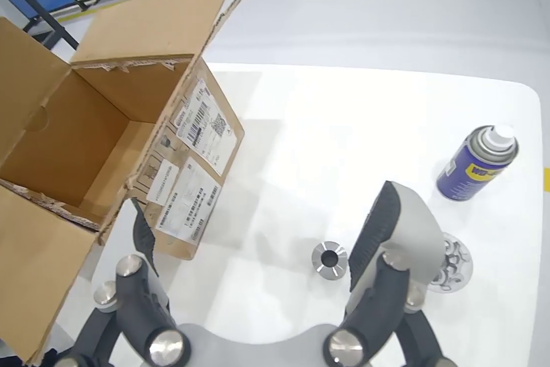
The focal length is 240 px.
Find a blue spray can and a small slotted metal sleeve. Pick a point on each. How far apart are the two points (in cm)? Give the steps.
Blue spray can: pixel (479, 162), depth ≈ 21.3 cm
Small slotted metal sleeve: pixel (329, 260), depth ≈ 28.4 cm
Difference across the image ≈ 16.9 cm
Depth difference = 28.4 - 21.3 = 7.1 cm
Distance = sqrt(difference across the image^2 + depth difference^2) = sqrt(16.9^2 + 7.1^2) = 18.3 cm
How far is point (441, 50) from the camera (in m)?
1.155
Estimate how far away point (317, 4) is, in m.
1.607
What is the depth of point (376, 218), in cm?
9.3
